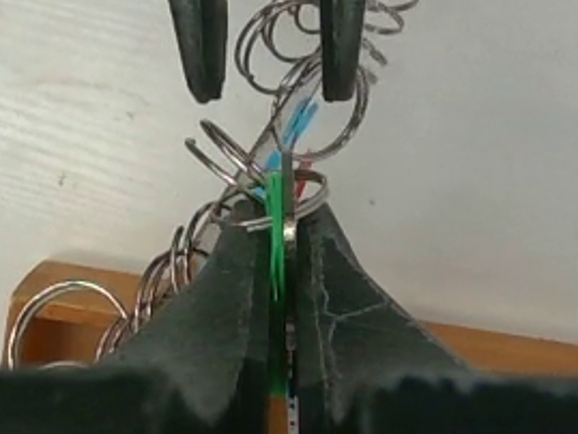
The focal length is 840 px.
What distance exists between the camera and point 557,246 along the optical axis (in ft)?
1.200

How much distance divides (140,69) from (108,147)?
35 mm

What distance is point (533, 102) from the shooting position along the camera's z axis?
352 mm

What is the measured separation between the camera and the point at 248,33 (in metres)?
0.332

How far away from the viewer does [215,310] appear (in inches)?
3.77

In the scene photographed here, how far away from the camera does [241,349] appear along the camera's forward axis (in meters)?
0.085

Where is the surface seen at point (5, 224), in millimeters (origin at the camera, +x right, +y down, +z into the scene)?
(-119, 3, 355)

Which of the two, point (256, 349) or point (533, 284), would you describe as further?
point (533, 284)

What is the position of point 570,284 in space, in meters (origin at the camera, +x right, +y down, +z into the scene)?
(0.123, 0.029, 0.370)

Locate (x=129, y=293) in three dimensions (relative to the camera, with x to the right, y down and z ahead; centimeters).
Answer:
(-6.3, 3.0, 34.1)

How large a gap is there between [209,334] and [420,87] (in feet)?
0.901

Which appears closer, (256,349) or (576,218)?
(256,349)

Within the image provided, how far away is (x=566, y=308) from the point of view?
1.221ft

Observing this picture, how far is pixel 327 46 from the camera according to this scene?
5.13 inches

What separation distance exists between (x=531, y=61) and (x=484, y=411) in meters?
0.335

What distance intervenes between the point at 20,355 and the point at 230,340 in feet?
0.840

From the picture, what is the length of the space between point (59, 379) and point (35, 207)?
332 mm

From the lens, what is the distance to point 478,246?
364 mm

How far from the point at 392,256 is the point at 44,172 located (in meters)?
0.151

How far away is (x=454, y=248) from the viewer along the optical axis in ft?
1.195
